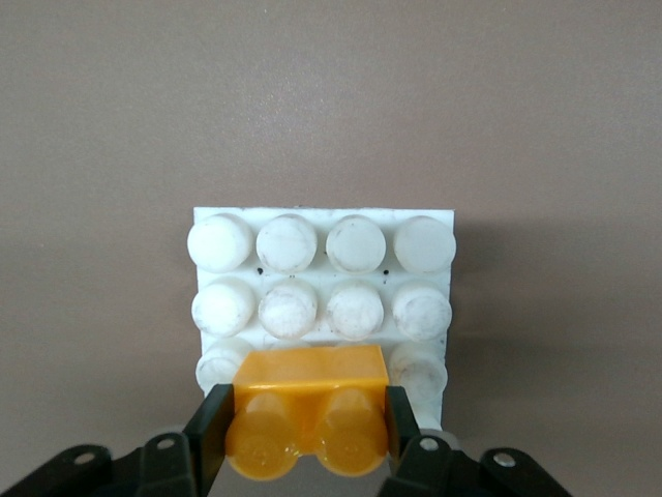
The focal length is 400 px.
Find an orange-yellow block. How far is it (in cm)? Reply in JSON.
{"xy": [304, 401], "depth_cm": 15.6}
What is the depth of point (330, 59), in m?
0.18
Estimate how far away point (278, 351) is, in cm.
18.7
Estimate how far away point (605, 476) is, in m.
0.22
